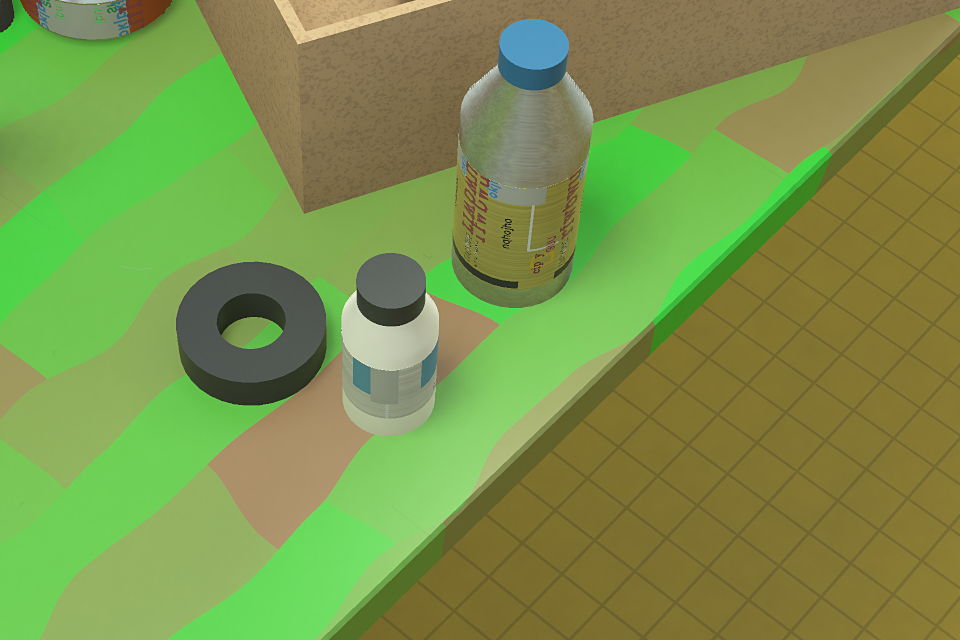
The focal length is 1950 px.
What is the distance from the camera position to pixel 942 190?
2.07 metres

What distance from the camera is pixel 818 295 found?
77.76 inches

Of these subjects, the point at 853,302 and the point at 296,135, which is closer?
the point at 296,135

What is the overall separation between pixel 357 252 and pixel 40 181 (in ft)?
0.54

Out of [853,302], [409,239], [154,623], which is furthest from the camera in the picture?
[853,302]

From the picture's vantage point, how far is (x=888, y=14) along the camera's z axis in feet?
3.46

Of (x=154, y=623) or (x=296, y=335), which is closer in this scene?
(x=154, y=623)

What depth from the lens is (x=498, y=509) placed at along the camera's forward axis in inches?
71.23

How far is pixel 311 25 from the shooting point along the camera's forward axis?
1042 mm

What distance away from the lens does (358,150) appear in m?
0.95

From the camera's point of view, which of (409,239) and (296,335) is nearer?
(296,335)

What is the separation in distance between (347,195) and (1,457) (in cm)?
21.6

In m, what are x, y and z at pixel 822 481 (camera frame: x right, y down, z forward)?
(0.324, 0.153, 1.845)

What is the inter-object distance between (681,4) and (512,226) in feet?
0.53

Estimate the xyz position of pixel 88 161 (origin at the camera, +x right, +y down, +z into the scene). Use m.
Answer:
(-0.197, -0.080, 0.983)

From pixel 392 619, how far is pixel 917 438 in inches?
21.30

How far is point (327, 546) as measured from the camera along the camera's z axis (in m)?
0.86

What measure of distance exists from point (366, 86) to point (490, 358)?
0.14 m

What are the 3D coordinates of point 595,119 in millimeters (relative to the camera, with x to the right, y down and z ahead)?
(60, -104, 1013)

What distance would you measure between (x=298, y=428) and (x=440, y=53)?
0.19 meters

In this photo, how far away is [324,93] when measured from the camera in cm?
90.6

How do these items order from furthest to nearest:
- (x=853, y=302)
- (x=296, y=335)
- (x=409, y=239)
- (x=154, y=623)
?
1. (x=853, y=302)
2. (x=409, y=239)
3. (x=296, y=335)
4. (x=154, y=623)

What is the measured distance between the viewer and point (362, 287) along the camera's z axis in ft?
2.73
